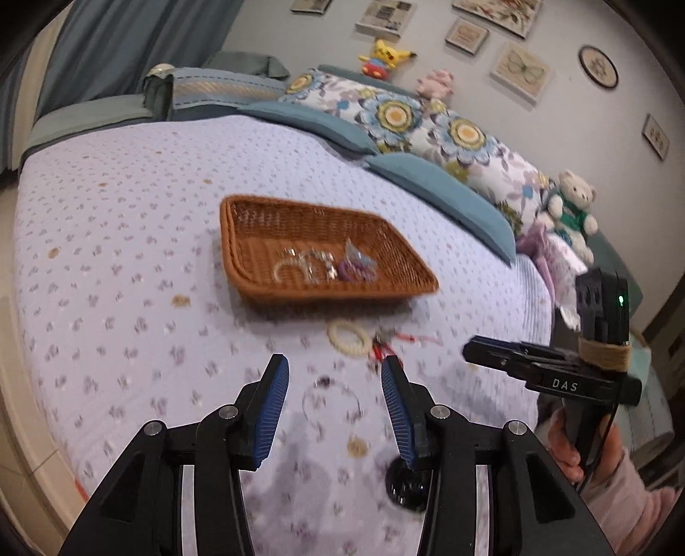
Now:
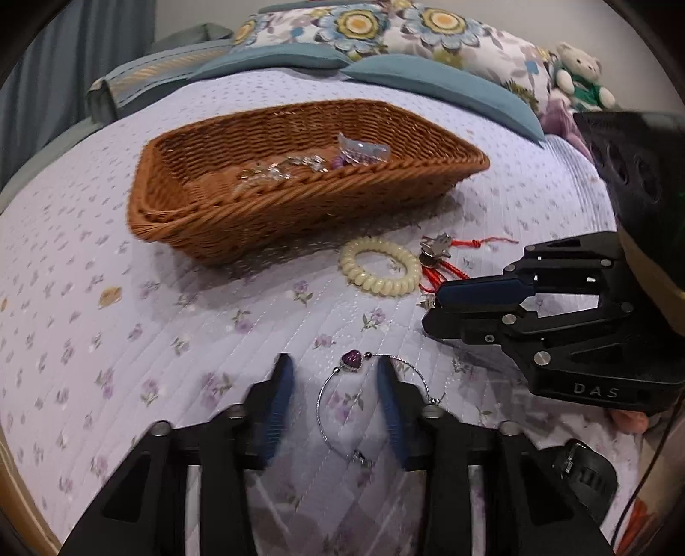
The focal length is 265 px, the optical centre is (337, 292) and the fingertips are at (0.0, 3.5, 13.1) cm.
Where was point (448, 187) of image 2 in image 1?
[406, 299]
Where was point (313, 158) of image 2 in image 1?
[327, 255]
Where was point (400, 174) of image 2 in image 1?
[376, 294]
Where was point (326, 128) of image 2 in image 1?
[340, 229]
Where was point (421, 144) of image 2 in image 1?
[400, 263]
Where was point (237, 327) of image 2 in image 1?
[268, 349]
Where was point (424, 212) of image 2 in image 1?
[386, 310]
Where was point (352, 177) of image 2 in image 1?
[348, 291]
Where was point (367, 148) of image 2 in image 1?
[363, 260]
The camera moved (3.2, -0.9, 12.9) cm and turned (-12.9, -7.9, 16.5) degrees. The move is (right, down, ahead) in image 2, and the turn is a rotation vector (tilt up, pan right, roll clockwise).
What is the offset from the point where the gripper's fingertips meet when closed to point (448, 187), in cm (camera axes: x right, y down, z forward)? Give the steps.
In image 1: (406, 299)
Lens distortion: too large to triangulate
Estimated depth ~ 21.0 cm
Right of the camera ~ 10.0 cm
Down from the camera ~ -9.5 cm
From the fingertips = (right, down, depth) - fingertips = (10.0, -9.5, 21.0) - (0.0, 3.5, 13.1) = (10.0, -13.0, 7.9) cm
Is that point where the fingertips would close? no
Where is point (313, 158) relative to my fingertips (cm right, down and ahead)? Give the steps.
In image 1: (327, 255)
Lens distortion: too large to triangulate
Estimated depth ~ 22.4 cm
Right of the camera ~ -2.2 cm
Down from the camera ~ -12.6 cm
From the fingertips = (right, down, depth) - fingertips = (-2.2, -12.6, 22.4) - (0.0, 3.5, 13.1) = (-2.2, -16.1, 9.3) cm
Is that point where the fingertips would close? no
